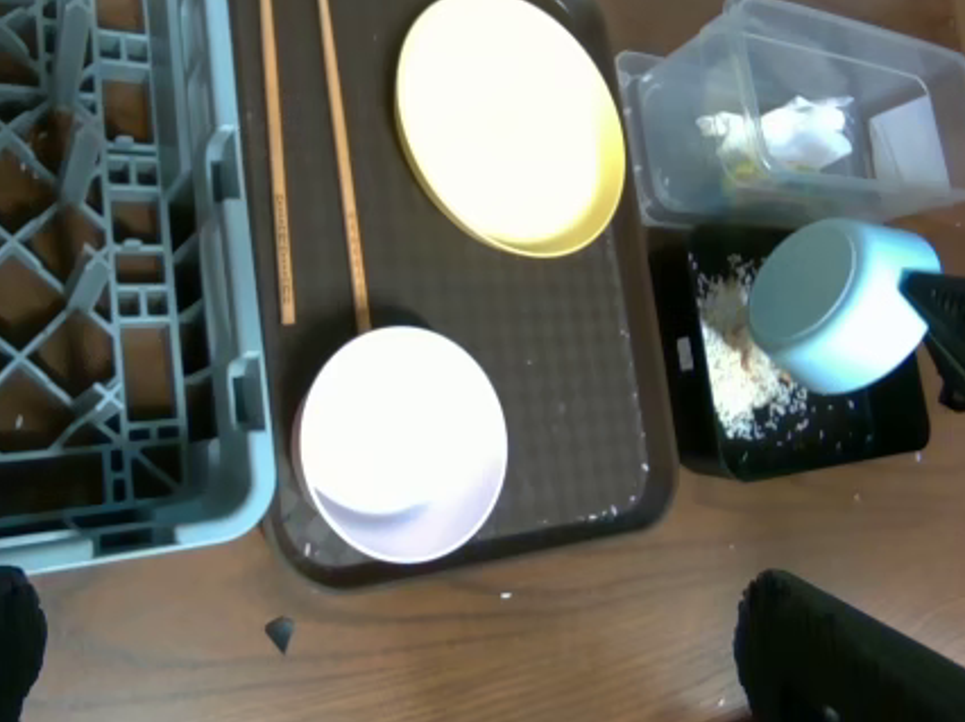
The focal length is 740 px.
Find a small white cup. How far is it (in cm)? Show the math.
Location: (839, 329)
Opposite edges: (820, 393), (857, 220)
Size in pixels = sqrt((857 - 820)^2 + (393 - 220)^2) = 177 px
True size ≈ 11.0 cm
Depth = focal length * true size / size in pixels = 740 * 11.0 / 177 = 46.0 cm
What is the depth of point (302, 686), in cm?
38.1
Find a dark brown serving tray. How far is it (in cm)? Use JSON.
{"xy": [551, 317], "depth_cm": 49.5}
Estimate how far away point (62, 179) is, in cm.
32.3
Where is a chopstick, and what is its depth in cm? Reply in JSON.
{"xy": [325, 21], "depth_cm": 44.6}
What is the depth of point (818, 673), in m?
0.078
